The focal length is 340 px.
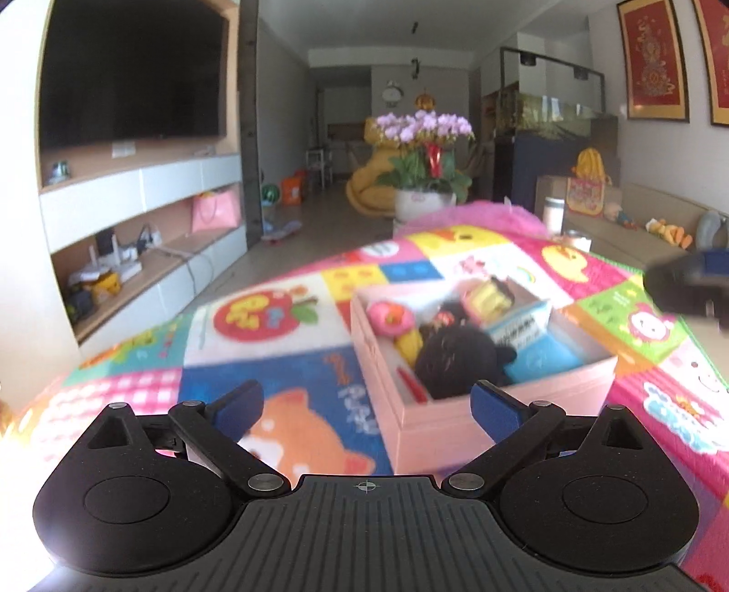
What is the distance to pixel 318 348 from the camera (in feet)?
1.222

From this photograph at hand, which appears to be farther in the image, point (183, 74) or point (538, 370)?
point (183, 74)

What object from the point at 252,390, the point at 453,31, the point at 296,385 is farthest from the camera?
the point at 453,31

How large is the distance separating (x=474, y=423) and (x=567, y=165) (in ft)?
8.079

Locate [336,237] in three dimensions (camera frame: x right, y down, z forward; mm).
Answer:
(-230, -497, 2665)

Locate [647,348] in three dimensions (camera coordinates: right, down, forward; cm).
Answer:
(43.3, 7.3, 38.7)

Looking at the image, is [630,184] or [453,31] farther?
[453,31]

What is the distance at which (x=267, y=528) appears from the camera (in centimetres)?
4.6

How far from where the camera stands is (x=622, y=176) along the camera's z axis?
192.4 cm

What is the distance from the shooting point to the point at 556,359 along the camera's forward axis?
25.8cm

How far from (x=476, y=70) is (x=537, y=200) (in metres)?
3.797

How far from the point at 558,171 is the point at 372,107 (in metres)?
4.232

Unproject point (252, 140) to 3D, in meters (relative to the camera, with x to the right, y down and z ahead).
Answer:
(-0.895, -1.270, 2.378)

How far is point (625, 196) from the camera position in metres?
1.726

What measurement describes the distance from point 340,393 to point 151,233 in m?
1.848

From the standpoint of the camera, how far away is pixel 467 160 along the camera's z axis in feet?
12.767

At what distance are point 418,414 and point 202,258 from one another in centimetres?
179.7

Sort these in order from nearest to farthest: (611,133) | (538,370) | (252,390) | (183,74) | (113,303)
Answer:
(252,390) → (538,370) → (113,303) → (183,74) → (611,133)

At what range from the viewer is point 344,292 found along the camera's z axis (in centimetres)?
48.7

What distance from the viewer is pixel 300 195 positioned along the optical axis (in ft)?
13.800

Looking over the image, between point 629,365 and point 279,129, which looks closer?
point 629,365

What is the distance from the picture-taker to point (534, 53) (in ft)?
5.993

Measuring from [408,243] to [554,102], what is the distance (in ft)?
8.050
